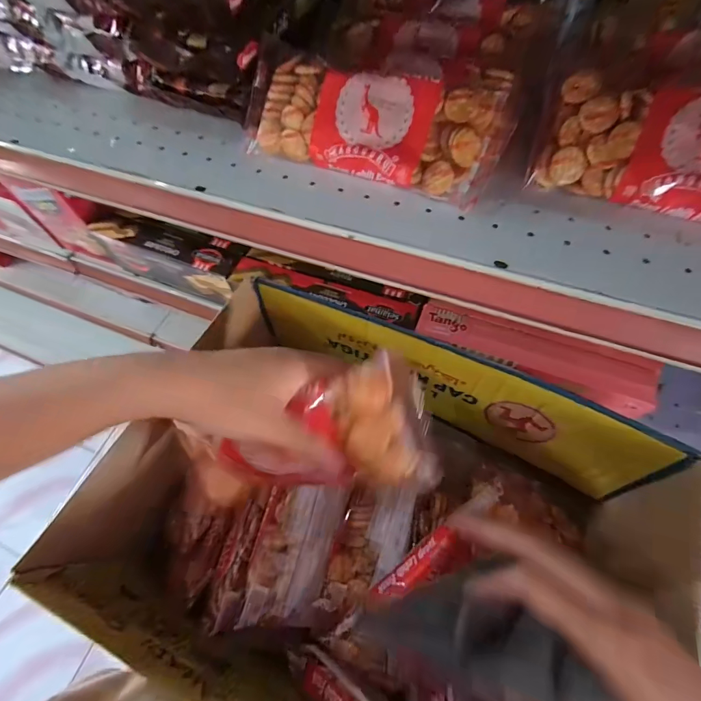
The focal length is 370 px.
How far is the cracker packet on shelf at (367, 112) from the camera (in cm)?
29.0
